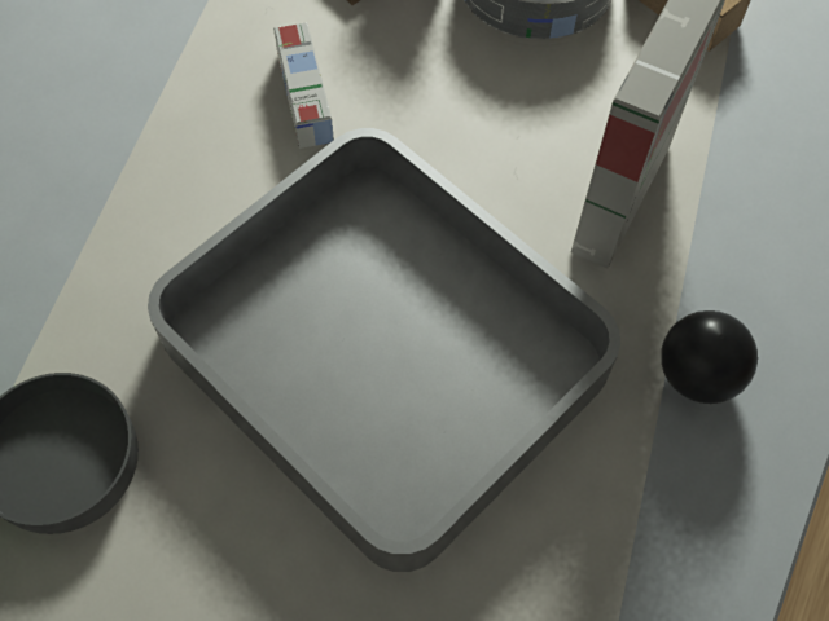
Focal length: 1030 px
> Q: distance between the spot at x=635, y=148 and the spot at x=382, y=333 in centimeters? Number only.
14
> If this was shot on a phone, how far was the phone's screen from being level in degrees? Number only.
27
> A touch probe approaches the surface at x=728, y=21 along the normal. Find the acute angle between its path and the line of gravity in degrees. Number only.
89
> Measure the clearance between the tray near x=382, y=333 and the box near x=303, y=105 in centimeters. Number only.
2
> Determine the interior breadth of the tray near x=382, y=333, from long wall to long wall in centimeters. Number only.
13
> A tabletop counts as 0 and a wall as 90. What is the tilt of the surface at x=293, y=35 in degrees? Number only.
0
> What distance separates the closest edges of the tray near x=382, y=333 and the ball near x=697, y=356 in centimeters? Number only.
2
